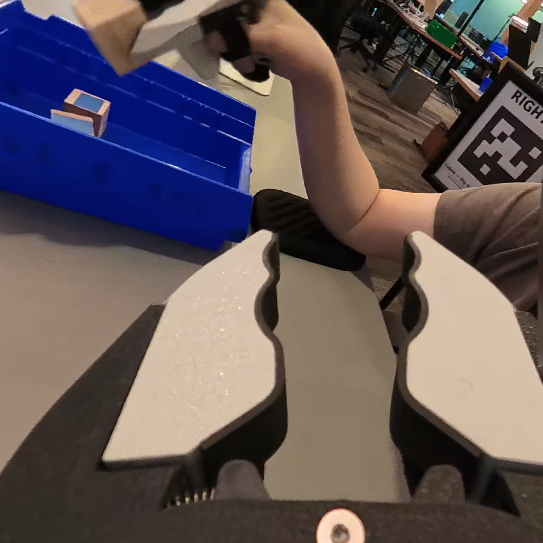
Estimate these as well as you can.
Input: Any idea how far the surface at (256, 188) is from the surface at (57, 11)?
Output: It comes to 20.8 in.
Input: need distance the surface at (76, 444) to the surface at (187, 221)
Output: Looks like 15.5 in.
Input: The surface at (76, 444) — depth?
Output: Somewhere near 2.8 in.
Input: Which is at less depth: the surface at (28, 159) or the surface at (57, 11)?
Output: The surface at (28, 159) is the nearer one.
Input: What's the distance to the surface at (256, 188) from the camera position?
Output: Depth: 24.7 in.
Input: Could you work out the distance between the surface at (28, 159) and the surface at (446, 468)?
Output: Roughly 17.3 in in a straight line.
